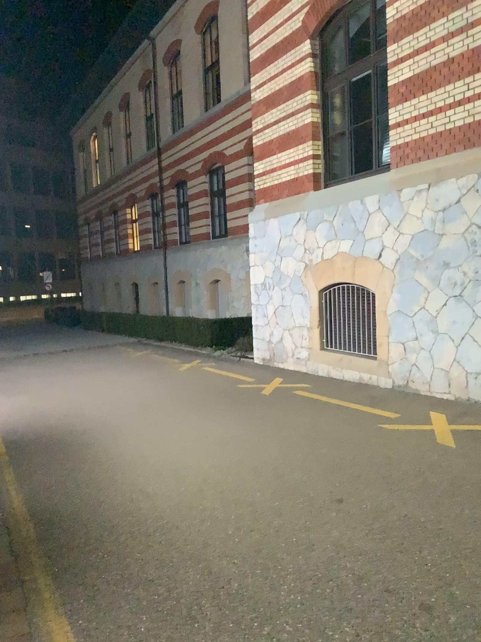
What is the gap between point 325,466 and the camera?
14.7 feet

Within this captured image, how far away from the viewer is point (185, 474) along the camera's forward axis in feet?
15.0

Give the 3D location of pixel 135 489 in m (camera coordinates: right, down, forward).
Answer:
(-0.84, 1.41, 4.29)

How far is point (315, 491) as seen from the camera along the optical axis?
4008 mm

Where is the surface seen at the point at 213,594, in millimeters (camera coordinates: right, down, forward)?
(-139, 1469, 2791)

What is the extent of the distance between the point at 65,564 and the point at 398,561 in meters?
1.96

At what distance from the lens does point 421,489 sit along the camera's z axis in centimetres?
388

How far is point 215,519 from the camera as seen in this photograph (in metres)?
3.67

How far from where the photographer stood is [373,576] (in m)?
2.82

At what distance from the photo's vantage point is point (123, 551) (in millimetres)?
3311

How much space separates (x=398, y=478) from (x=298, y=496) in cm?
81

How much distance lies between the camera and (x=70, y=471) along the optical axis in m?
4.72

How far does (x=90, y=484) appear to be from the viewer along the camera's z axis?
443 centimetres

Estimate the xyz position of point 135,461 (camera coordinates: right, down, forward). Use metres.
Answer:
(-0.96, 1.36, 4.93)
